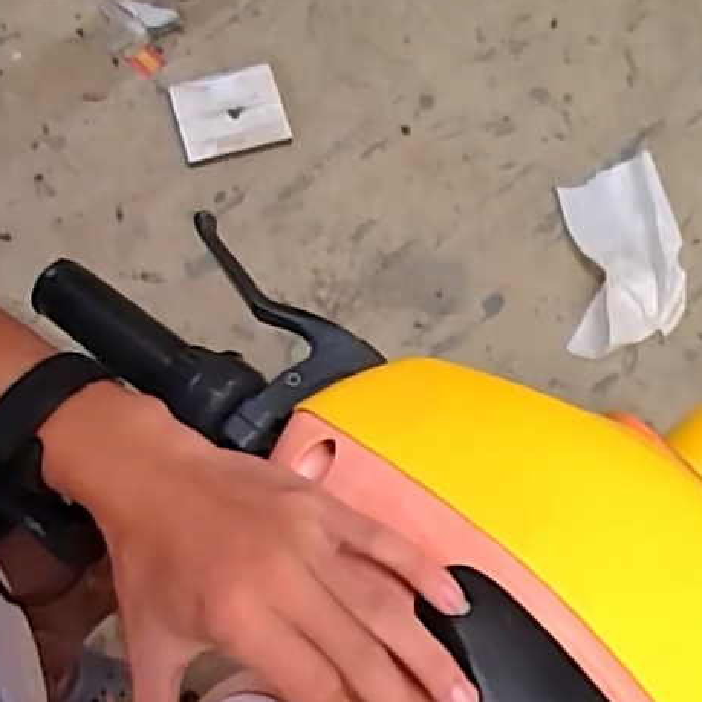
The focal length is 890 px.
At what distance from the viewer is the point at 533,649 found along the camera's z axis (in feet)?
1.164

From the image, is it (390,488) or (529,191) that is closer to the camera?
(390,488)

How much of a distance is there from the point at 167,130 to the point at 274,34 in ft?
0.800

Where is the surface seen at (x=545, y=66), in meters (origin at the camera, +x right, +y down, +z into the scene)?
(0.341, -0.502, 1.530)

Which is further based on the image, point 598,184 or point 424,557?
point 598,184

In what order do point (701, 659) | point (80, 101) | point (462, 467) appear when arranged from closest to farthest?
1. point (701, 659)
2. point (462, 467)
3. point (80, 101)

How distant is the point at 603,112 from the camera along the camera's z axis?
1514 mm

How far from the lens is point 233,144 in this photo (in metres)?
1.422

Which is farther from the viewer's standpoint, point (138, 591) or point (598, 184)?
point (598, 184)

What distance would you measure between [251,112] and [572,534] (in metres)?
1.182

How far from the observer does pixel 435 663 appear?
13.97 inches

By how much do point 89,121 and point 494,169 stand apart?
0.686 m

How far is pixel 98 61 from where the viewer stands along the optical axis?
1.436 metres

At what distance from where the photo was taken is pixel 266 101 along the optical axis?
1433 mm

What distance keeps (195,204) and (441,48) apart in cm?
50.2

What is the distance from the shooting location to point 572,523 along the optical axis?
38.4 cm

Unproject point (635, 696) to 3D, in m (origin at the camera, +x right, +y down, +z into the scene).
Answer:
(0.103, 0.125, 0.343)

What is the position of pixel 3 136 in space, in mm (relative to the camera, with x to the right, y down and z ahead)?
(-567, -350, 1394)

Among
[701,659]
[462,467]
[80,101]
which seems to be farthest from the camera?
[80,101]

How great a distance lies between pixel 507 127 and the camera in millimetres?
1510

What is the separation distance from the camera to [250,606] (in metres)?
0.344

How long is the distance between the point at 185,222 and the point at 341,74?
0.403m

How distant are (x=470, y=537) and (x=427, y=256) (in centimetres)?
105.5
